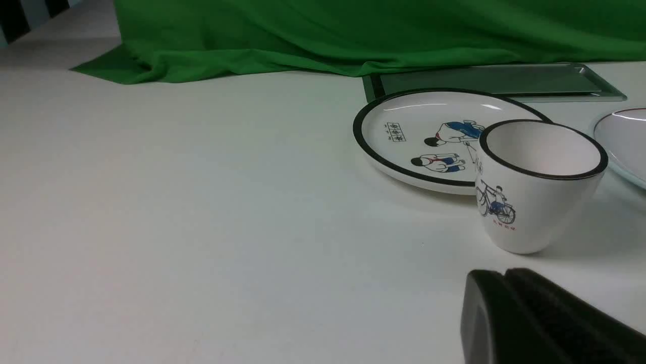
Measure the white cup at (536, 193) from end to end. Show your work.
Actual size ≈ 9.3 cm
Edges: (528, 253), (547, 122)
Size in the image = √((547 - 528)² + (253 - 122)²) = 132 px
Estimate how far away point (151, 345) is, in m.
0.270
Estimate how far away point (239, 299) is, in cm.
29.8
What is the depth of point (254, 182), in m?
0.408
